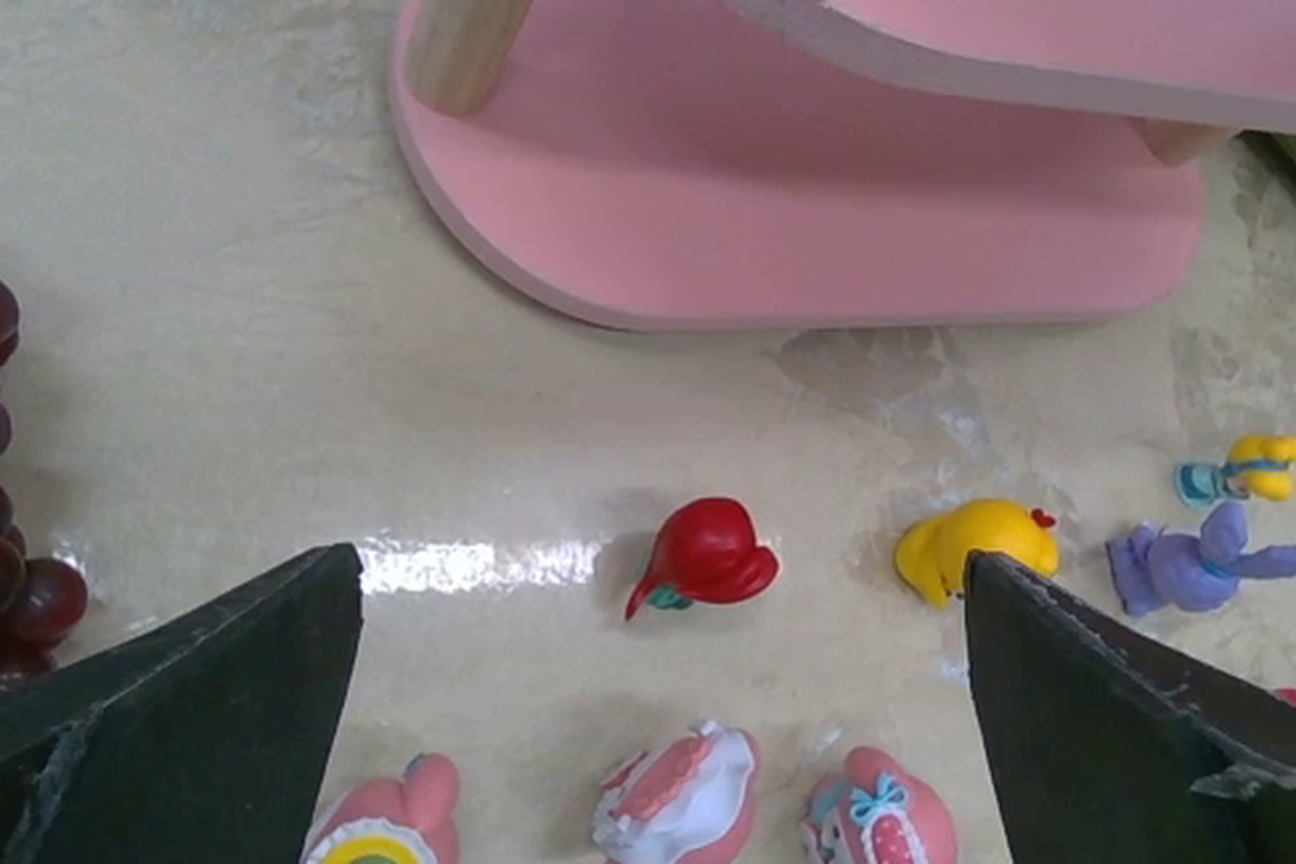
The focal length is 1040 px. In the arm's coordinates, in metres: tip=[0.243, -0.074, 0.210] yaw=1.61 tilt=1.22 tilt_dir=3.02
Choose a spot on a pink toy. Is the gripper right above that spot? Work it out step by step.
Pink toy: at (875, 830)
Spot straight below the gripper: (414, 681)
Error right in the picture ≈ 0.136 m
Error up in the picture ≈ -0.043 m
Picture right, in the arm's axes = (cos(yaw), sin(yaw)) = (cos(1.61), sin(1.61)) = (-0.039, 0.999)
Picture up, in the arm's axes = (-sin(yaw), cos(yaw)) = (-0.999, -0.039)
Move = error right · picture right + error up · picture up = 0.136 · (-0.039, 0.999) + (-0.043) · (-0.999, -0.039) = (0.038, 0.138) m
Target = tip + move = (0.243, -0.074) + (0.038, 0.138) = (0.281, 0.064) m
Length of the move = √(0.038² + 0.138²) = 0.143 m
Lined up (within 0.02 m)? 0.143 ≥ 0.02, so no
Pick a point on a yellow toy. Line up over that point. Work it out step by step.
Yellow toy: at (936, 549)
Spot straight below the gripper: (414, 681)
Error right in the picture ≈ 0.183 m
Error up in the picture ≈ 0.053 m
Picture right, in the arm's axes = (cos(yaw), sin(yaw)) = (cos(1.61), sin(1.61)) = (-0.039, 0.999)
Picture up, in the arm's axes = (-sin(yaw), cos(yaw)) = (-0.999, -0.039)
Move = error right · picture right + error up · picture up = 0.183 · (-0.039, 0.999) + 0.053 · (-0.999, -0.039) = (-0.060, 0.181) m
Target = tip + move = (0.243, -0.074) + (-0.060, 0.181) = (0.183, 0.107) m
Length of the move = √((-0.060)² + 0.181²) = 0.191 m
Lined up before the move (within 0.02 m)? 0.191 ≥ 0.02, so no
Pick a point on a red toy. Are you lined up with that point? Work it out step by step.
Red toy: at (706, 557)
Spot straight below the gripper: (414, 681)
Error right in the picture ≈ 0.079 m
Error up in the picture ≈ 0.038 m
Picture right, in the arm's axes = (cos(yaw), sin(yaw)) = (cos(1.61), sin(1.61)) = (-0.039, 0.999)
Picture up, in the arm's axes = (-sin(yaw), cos(yaw)) = (-0.999, -0.039)
Move = error right · picture right + error up · picture up = 0.079 · (-0.039, 0.999) + 0.038 · (-0.999, -0.039) = (-0.041, 0.077) m
Target = tip + move = (0.243, -0.074) + (-0.041, 0.077) = (0.202, 0.003) m
Length of the move = √((-0.041)² + 0.077²) = 0.087 m
Lined up (within 0.02 m)? 0.087 ≥ 0.02, so no
